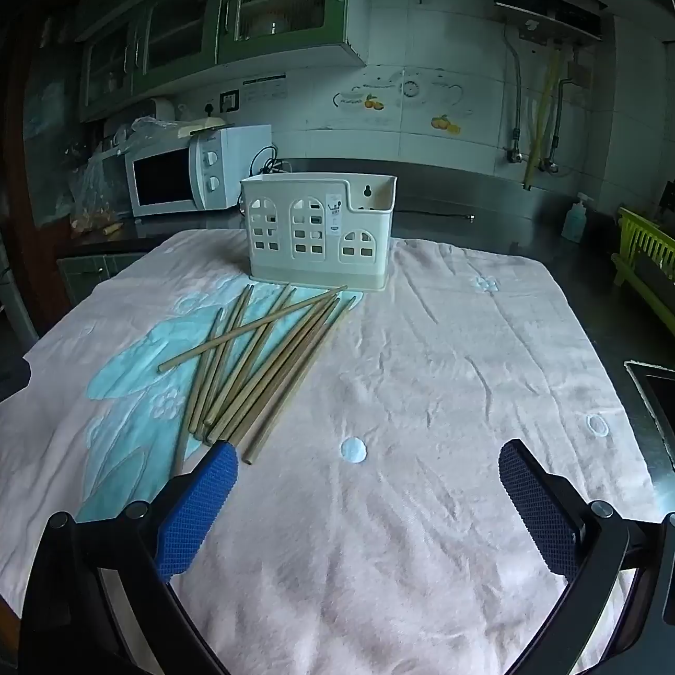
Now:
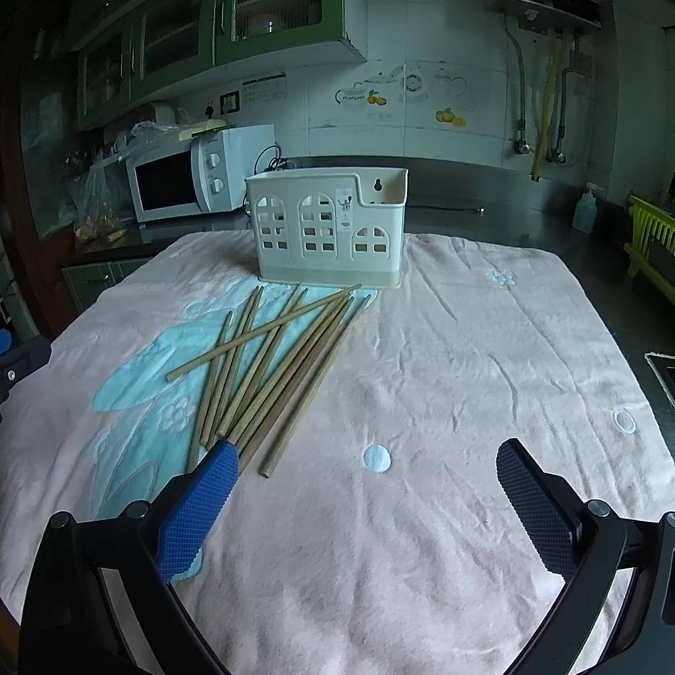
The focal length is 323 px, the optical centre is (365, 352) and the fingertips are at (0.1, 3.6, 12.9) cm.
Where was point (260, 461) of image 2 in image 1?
[245, 448]
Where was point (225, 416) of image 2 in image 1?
[213, 406]
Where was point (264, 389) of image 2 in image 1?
[250, 382]
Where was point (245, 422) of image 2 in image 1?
[232, 412]
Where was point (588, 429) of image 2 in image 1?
[560, 431]
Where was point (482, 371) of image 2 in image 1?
[458, 372]
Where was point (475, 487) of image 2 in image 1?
[445, 480]
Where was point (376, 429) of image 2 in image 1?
[354, 423]
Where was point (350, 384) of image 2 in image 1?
[332, 380]
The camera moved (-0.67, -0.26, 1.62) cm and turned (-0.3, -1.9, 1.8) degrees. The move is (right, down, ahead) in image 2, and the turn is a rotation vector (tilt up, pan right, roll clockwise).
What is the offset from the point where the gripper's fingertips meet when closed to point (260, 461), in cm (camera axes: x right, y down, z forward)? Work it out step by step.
Same point in image 1: (245, 448)
Lens distortion: small
With the camera's turn undone = (245, 448) rotated by (0.3, 1.9, -1.8) degrees = (260, 449)
Parallax in y = 449 - 461 = -12 px
Pixels from centre = 449 - 352 = 97 px
Depth = (focal length · move down - pixels from centre · move ahead) / parallax = (323 · (-0.26) - 97 · 1.62) / (-12) = (-83.98 - 157.14) / (-12) = -241.12 / (-12) = 20.1 cm
Right of the camera ≈ -7.1 cm
Down from the camera ≈ 7.4 cm
From the fingertips = (right, down, depth) - fingertips = (-7.1, 7.4, 20.1) - (0.1, 3.6, 12.9) = (-7.2, 3.8, 7.2) cm
Would the fingertips close on that exact spot? no
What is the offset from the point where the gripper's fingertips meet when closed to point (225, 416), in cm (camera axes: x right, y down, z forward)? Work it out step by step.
Same point in image 1: (213, 406)
Lens distortion: too large to triangulate
Estimated depth ≈ 23.0 cm
Right of the camera ≈ -10.9 cm
Down from the camera ≈ 5.0 cm
From the fingertips = (right, down, depth) - fingertips = (-10.9, 5.0, 23.0) - (0.1, 3.6, 12.9) = (-11.0, 1.4, 10.1) cm
Would the fingertips close on that exact spot? no
